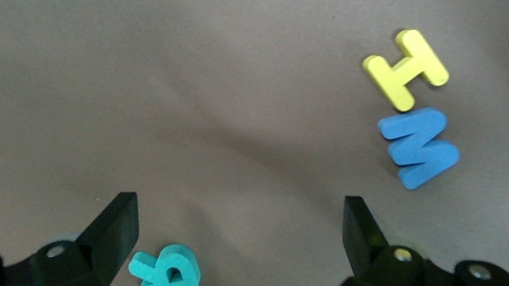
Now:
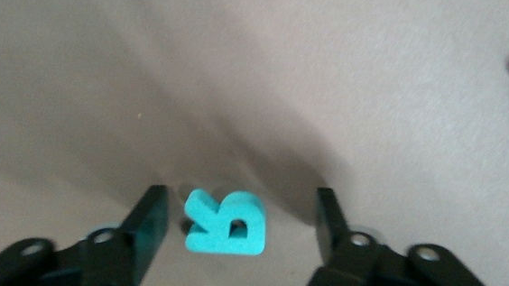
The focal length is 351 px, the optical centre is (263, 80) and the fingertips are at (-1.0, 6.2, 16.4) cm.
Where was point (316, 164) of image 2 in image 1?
[236, 216]
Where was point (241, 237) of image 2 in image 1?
[179, 281]
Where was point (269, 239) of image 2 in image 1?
[203, 278]
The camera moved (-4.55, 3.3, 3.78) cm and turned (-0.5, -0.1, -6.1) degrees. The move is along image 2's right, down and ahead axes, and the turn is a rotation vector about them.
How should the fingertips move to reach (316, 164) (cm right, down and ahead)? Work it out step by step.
Match in image 1: (236, 216)
Lens distortion: small
Without the rotation = (236, 216) rotated by (0.5, 0.1, 6.1) degrees = (223, 209)
Parallax in x = 223 - 316 = -93 px
Pixels from centre = 223 - 263 = -40 px
Depth = (focal length · move right - pixels from centre · move ahead) / parallax = (351 · (-4.55) - (-40) · 3.78) / (-93) = (-1597.05 - (-151.2)) / (-93) = -1445.85 / (-93) = 15.5 cm
Right of the camera = (x - centre x) · depth / focal length = (316 - 263) · 15.5 / 351 = 2.3 cm
Down from the camera = (y - centre y) · depth / focal length = (164 - 80) · 15.5 / 351 = 3.7 cm
Offset = (right, down, depth) - fingertips = (2.3, 3.7, 15.5) - (-1.0, 6.2, 16.4) = (3.3, -2.5, -0.9) cm
Between the fingers? no
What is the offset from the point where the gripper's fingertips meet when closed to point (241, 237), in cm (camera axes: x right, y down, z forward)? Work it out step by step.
Match in image 1: (179, 281)
Lens distortion: small
Without the rotation = (179, 281) rotated by (0.5, 0.1, 6.1) degrees = (159, 267)
Parallax in x = 159 - 241 = -82 px
Pixels from centre = 159 - 263 = -104 px
Depth = (focal length · move right - pixels from centre · move ahead) / parallax = (351 · (-4.55) - (-104) · 3.78) / (-82) = (-1597.05 - (-393.12)) / (-82) = -1203.93 / (-82) = 14.7 cm
Right of the camera = (x - centre x) · depth / focal length = (241 - 263) · 14.7 / 351 = -0.9 cm
Down from the camera = (y - centre y) · depth / focal length = (237 - 80) · 14.7 / 351 = 6.6 cm
Offset = (right, down, depth) - fingertips = (-0.9, 6.6, 14.7) - (-1.0, 6.2, 16.4) = (0.1, 0.4, -1.7) cm
Between the fingers? yes
